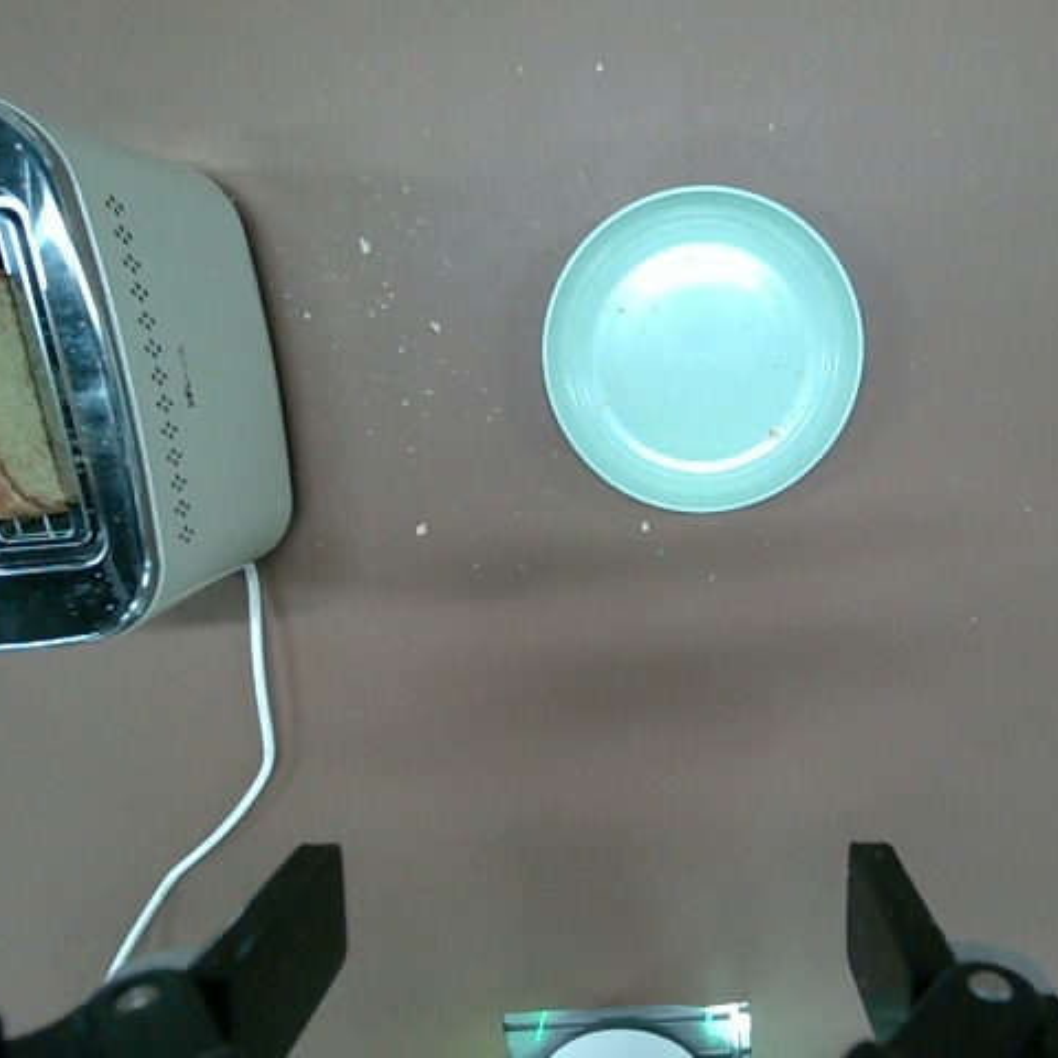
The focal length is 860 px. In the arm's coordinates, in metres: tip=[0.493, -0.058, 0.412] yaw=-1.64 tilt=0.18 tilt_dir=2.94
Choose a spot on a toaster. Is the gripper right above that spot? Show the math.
Toaster: pixel (120, 243)
Where the gripper would land: (651, 469)
Offset right in the picture ≈ -0.242 m
Offset up in the picture ≈ 0.137 m
Picture right, in the arm's axes = (cos(yaw), sin(yaw)) = (cos(-1.64), sin(-1.64)) = (-0.069, -0.998)
Picture up, in the arm's axes = (-sin(yaw), cos(yaw)) = (0.998, -0.069)
Move = offset right × picture right + offset up × picture up = -0.242 × (-0.069, -0.998) + 0.137 × (0.998, -0.069) = (0.153, 0.232) m
Target = tip + move = (0.493, -0.058) + (0.153, 0.232) = (0.646, 0.174) m
Length of the move = √(0.153² + 0.232²) = 0.278 m
Lined up (within 0.02 m)? 0.278 ≥ 0.02, so no
